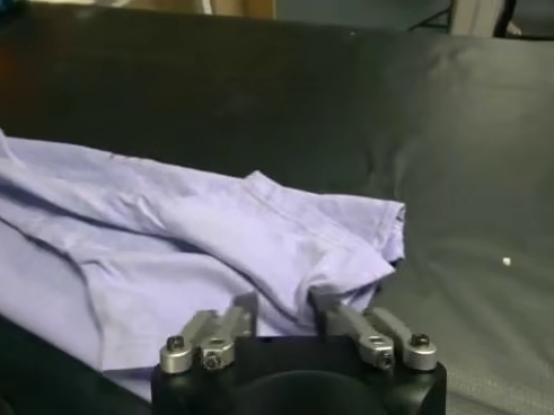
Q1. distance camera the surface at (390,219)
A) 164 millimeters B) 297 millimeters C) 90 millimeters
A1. B) 297 millimeters

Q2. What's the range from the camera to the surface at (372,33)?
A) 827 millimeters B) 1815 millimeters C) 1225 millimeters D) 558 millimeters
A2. D) 558 millimeters

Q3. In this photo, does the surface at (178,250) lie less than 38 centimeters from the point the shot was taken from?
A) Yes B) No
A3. A) Yes

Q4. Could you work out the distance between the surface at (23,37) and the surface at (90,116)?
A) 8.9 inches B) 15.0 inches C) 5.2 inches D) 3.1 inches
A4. B) 15.0 inches

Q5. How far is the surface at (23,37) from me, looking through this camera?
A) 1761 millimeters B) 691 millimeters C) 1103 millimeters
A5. B) 691 millimeters

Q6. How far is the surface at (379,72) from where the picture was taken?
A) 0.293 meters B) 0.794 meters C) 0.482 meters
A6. C) 0.482 meters

